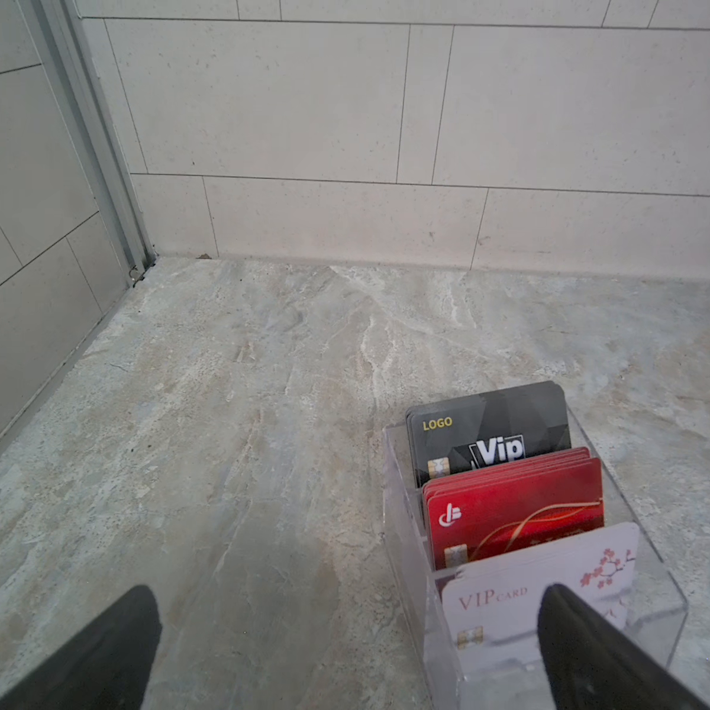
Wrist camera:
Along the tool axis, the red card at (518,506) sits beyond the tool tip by 2.9 in.
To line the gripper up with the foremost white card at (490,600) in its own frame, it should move 2.3 in right and 2.3 in down.
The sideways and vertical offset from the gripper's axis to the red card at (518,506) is 3.1 in right and 1.6 in down.
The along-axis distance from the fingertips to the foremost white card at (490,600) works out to 1.7 in.
